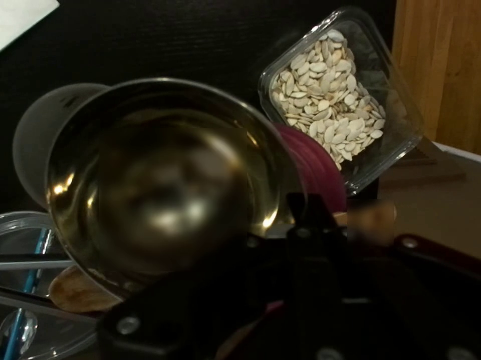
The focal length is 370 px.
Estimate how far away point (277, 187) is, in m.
0.189
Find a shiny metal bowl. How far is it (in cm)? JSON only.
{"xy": [173, 178], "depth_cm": 19.9}
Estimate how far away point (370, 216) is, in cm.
33.0
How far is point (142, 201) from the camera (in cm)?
20.0
